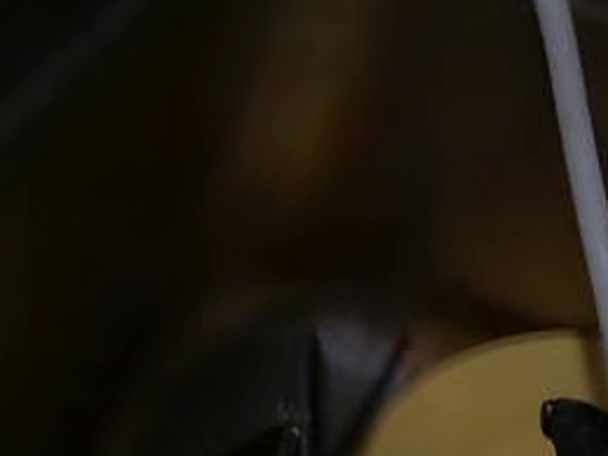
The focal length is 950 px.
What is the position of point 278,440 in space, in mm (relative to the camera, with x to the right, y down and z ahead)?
(-3, 22, 97)

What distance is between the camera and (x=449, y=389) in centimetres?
38.7

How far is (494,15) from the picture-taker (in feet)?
1.083

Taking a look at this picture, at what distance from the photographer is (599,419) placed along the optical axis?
0.338 ft

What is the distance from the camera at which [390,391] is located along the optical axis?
39.6cm

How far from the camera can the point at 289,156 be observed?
349 mm

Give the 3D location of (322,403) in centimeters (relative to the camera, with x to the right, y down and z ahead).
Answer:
(0.8, 7.3, 39.5)

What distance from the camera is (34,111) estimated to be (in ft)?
0.706

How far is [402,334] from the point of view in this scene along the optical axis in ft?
1.331

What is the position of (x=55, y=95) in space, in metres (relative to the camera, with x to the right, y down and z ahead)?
(-0.057, -0.030, 0.222)

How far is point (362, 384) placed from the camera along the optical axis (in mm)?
400

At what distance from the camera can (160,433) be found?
354mm

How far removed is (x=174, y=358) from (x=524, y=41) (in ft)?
0.580
